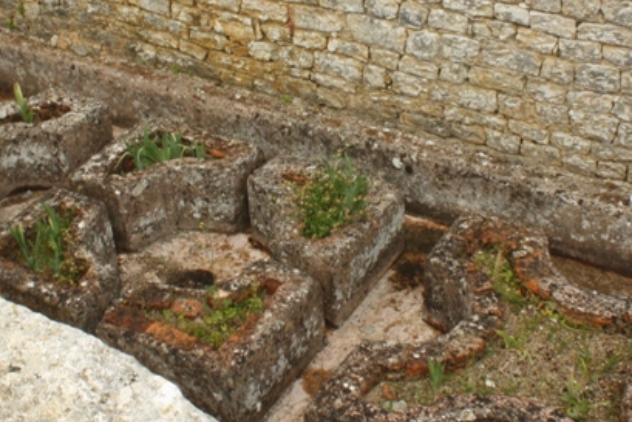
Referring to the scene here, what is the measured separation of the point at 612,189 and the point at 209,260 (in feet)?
7.72

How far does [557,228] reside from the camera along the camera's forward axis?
550 cm

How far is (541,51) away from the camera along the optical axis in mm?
5153

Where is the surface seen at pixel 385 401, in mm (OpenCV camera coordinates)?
(316, 862, 4458)

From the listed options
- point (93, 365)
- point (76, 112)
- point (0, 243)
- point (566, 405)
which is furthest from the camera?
point (76, 112)

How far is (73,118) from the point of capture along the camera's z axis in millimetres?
6125

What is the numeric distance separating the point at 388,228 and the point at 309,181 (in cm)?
54

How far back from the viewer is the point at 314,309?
4.96 meters

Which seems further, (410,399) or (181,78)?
(181,78)

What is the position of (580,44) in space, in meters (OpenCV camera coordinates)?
(1.39, -0.88, 5.02)

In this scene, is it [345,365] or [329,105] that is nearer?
[345,365]

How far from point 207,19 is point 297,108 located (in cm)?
85

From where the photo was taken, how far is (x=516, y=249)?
520 cm

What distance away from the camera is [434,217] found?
5.89 metres

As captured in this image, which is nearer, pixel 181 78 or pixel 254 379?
pixel 254 379

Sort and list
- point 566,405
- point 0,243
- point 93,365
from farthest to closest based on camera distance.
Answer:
point 0,243 > point 566,405 > point 93,365

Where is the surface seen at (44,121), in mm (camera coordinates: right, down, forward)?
(-1797, -592, 6290)

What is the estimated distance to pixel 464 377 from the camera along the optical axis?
15.0 feet

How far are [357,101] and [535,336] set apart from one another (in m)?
1.91

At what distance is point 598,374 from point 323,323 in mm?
1395

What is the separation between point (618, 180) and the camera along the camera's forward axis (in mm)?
5365

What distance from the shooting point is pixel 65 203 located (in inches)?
216

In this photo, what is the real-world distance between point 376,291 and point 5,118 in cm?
271
